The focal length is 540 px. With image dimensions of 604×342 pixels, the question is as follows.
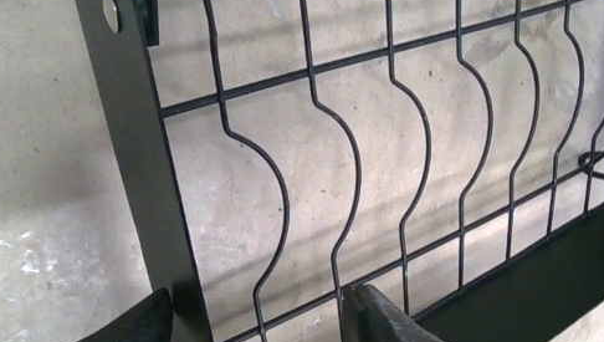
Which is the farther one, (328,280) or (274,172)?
(328,280)

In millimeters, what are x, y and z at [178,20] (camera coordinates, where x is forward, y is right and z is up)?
(178, -41, 49)

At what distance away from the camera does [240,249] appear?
0.702 ft

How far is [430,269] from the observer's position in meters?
0.283

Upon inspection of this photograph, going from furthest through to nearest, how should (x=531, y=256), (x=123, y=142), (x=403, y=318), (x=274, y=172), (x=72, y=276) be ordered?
(x=531, y=256) > (x=274, y=172) > (x=72, y=276) > (x=123, y=142) > (x=403, y=318)

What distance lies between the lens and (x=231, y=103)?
19.6cm

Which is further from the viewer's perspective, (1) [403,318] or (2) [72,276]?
(2) [72,276]

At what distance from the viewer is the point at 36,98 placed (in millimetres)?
161

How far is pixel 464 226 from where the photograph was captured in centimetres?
28.9

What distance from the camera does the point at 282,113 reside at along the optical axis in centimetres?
20.9

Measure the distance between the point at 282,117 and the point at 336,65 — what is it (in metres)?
0.031

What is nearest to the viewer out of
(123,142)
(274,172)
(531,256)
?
(123,142)

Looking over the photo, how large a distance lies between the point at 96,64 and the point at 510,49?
0.661 feet

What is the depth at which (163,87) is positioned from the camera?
181mm

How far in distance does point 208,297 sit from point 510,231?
0.619 feet

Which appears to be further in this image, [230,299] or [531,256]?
[531,256]

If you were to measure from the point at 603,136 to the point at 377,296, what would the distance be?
0.906ft

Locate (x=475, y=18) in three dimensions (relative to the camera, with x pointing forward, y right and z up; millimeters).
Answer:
(253, 80, 71)

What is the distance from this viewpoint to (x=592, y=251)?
306 mm

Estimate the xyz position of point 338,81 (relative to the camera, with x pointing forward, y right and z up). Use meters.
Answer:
(0.219, 0.015, 0.036)

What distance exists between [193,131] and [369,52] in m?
0.082

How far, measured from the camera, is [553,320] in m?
0.257

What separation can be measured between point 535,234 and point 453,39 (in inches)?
5.84
